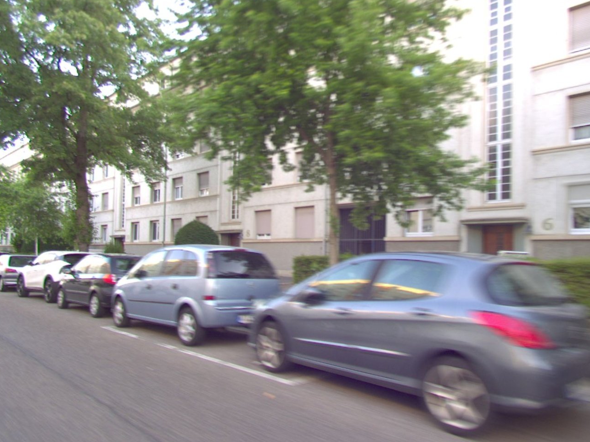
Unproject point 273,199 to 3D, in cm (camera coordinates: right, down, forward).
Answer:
(-121, -122, 2668)

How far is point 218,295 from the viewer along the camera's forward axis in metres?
7.11

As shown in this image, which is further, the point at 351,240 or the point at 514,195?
the point at 351,240

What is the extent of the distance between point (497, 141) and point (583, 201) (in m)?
3.96

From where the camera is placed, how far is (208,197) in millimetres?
31739

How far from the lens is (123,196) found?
43.3 metres

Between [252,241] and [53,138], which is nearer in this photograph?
[53,138]

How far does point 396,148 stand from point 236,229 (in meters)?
19.4

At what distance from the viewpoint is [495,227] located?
17.4 m

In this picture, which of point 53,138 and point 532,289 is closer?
point 532,289

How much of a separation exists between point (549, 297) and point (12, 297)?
17.5 m

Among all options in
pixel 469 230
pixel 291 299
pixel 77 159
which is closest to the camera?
pixel 291 299

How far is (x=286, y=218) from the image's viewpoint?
25.7m

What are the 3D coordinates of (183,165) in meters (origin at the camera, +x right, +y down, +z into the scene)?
(-8.12, -3.98, 34.58)

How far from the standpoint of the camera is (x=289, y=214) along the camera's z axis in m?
25.6

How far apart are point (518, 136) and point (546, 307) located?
15.0 meters

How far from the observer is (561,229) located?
49.5ft

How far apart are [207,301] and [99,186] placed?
142 ft

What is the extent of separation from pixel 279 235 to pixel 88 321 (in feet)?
53.0

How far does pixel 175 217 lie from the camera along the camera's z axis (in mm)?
35108

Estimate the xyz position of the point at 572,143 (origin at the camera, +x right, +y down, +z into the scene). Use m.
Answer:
(9.55, -2.61, 15.21)

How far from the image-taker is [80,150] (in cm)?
2586

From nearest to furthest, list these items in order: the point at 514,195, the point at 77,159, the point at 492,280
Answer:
the point at 492,280
the point at 514,195
the point at 77,159
